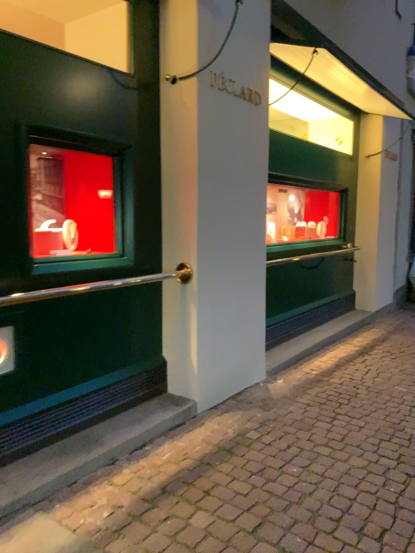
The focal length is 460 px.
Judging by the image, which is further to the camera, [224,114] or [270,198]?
[270,198]

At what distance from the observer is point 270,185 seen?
4.60 metres

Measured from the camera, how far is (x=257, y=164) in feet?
11.6

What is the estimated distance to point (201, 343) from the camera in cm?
322

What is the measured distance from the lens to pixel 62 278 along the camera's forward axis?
2613mm

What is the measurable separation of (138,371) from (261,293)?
3.98ft

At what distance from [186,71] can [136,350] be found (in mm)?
1893

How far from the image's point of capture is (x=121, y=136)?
112 inches

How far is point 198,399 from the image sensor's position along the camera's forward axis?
10.6ft

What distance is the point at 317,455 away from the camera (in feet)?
8.74

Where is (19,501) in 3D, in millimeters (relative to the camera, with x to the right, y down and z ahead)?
(-845, 1043, 2078)

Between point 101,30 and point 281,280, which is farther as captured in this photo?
point 281,280

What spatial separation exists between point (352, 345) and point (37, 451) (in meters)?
3.52

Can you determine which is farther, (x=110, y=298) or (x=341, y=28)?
(x=341, y=28)

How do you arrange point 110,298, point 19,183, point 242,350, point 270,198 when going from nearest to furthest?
point 19,183, point 110,298, point 242,350, point 270,198

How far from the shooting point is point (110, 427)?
274 centimetres

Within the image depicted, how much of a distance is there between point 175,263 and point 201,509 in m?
1.59

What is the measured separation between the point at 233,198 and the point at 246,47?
43.9 inches

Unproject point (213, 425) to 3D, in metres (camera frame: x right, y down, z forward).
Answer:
(0.05, 1.01, 3.01)

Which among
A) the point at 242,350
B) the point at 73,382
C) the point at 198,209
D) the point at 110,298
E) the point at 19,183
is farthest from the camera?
the point at 242,350

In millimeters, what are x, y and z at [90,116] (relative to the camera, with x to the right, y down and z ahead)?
(-668, -887, 2652)

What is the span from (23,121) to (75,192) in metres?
0.93

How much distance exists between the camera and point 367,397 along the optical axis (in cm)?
361
